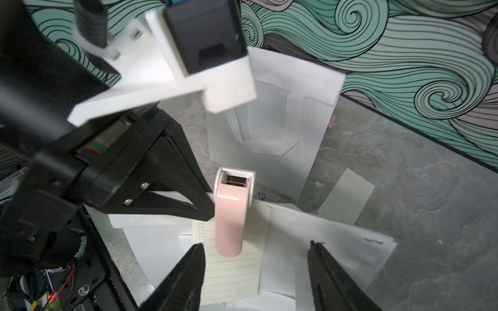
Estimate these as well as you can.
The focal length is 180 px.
the lined receipt seen at [232, 273] distance from fingertips: 0.119 m.
